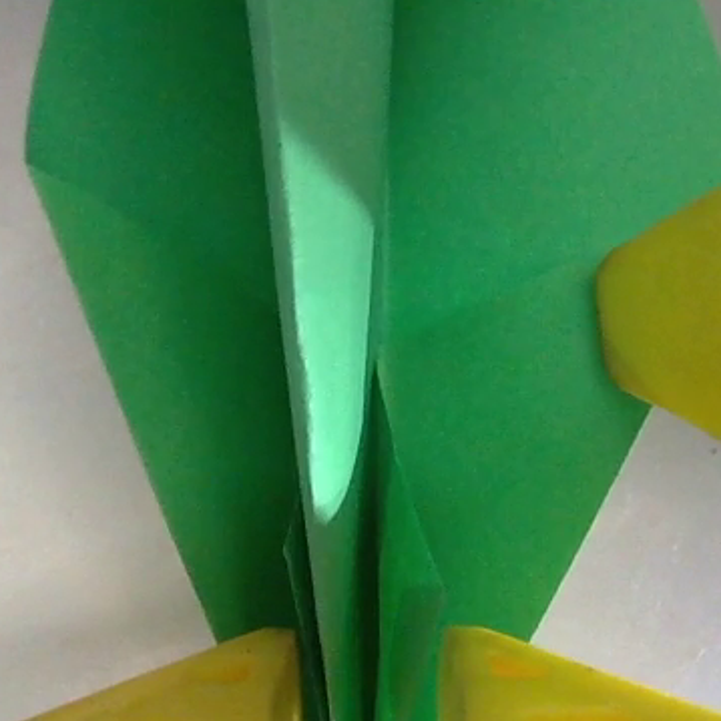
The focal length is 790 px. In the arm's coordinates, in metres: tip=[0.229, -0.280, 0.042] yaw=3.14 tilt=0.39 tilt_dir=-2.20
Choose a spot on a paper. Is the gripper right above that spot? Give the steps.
Paper: at (348, 135)
Where the gripper would land: (369, 668)
Gap right in the picture ≈ -0.003 m
Gap up in the picture ≈ 0.059 m
Picture right, in the arm's axes = (cos(yaw), sin(yaw)) = (cos(3.14), sin(3.14)) = (-1.000, 0.002)
Picture up, in the arm's axes = (-sin(yaw), cos(yaw)) = (-0.002, -1.000)
Move = gap right × picture right + gap up × picture up = -0.003 × (-1.000, 0.002) + 0.059 × (-0.002, -1.000) = (0.003, -0.059) m
Target = tip + move = (0.229, -0.280) + (0.003, -0.059) = (0.232, -0.339) m
Length of the move = √(0.003² + (-0.059)²) = 0.059 m
Lined up (within 0.02 m)? 0.059 ≥ 0.02, so no
